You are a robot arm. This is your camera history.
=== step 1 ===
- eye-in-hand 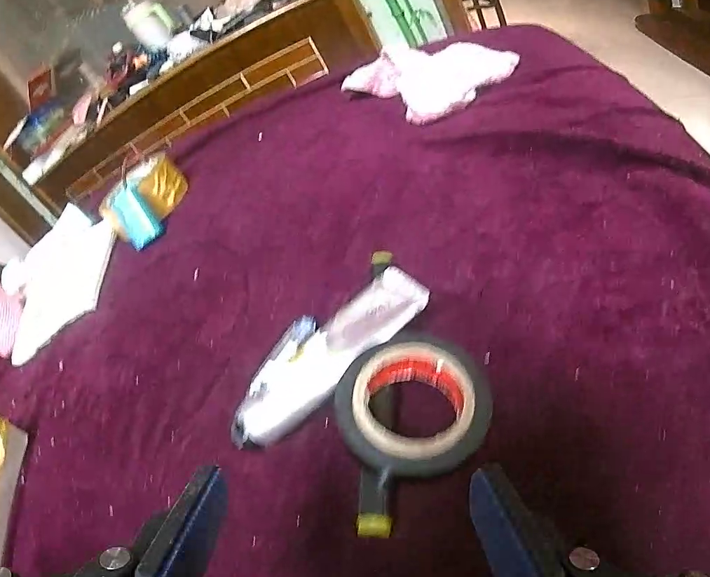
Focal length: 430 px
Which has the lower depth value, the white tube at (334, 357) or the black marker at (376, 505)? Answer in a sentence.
When the white tube at (334, 357) and the black marker at (376, 505) are compared by distance to the camera, the closer is the black marker.
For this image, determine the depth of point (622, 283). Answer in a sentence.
The range from the camera to point (622, 283) is 18.1 centimeters.
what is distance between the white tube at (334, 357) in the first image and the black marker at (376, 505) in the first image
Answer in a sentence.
Measured in 3D, the distance from the white tube at (334, 357) in the first image to the black marker at (376, 505) in the first image is 7.0 centimeters.
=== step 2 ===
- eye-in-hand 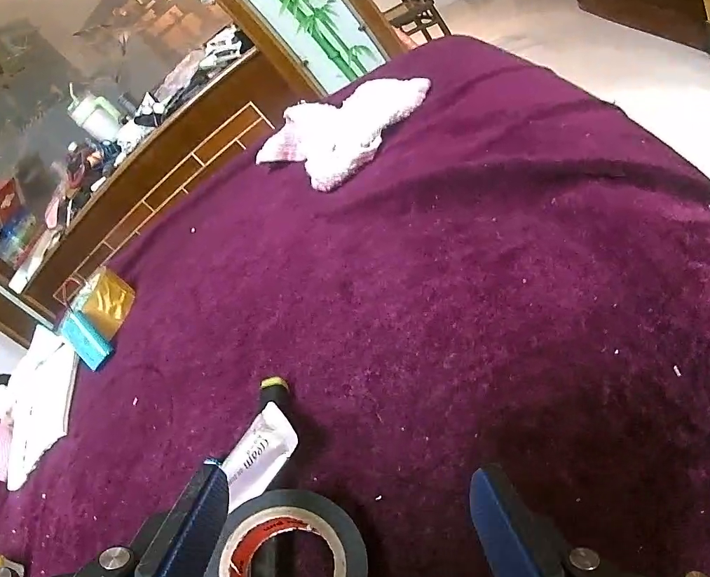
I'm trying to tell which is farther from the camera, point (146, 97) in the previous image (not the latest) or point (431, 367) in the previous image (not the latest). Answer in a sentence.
Ranking point (146, 97) in the previous image (not the latest) and point (431, 367) in the previous image (not the latest) by depth, the farther comes out as point (146, 97) in the previous image (not the latest).
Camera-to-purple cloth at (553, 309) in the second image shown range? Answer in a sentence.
The range from the camera to the purple cloth at (553, 309) in the second image shown is 15.8 centimeters.
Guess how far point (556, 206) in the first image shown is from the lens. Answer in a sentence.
The camera is separated from point (556, 206) in the first image shown by 23.2 centimeters.
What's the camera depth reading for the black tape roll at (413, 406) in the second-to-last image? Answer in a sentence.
The black tape roll at (413, 406) in the second-to-last image is at a depth of 18.2 centimeters.
